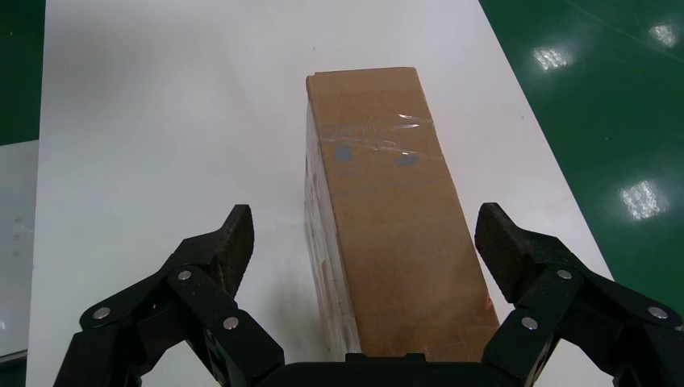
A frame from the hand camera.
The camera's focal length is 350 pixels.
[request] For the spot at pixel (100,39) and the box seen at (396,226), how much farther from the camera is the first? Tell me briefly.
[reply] by 299 millimetres
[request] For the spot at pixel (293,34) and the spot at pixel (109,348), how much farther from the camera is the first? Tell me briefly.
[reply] by 369 millimetres
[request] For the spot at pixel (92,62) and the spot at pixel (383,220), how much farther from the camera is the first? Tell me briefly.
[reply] by 287 millimetres
